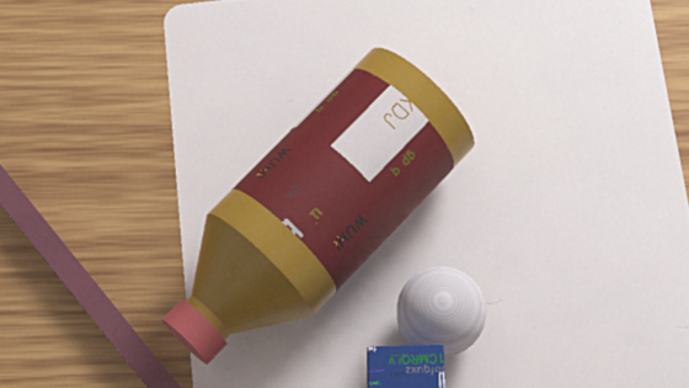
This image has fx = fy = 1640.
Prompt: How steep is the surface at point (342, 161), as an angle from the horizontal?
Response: about 4°

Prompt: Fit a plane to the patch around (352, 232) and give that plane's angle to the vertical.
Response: about 41°

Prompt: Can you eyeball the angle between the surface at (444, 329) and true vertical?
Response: about 52°

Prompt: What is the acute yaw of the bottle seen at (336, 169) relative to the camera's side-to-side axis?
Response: about 47°

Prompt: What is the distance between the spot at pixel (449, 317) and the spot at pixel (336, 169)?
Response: about 8.6 cm

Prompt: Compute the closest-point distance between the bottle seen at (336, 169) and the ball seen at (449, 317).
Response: about 2.1 cm

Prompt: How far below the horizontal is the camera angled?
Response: about 72°

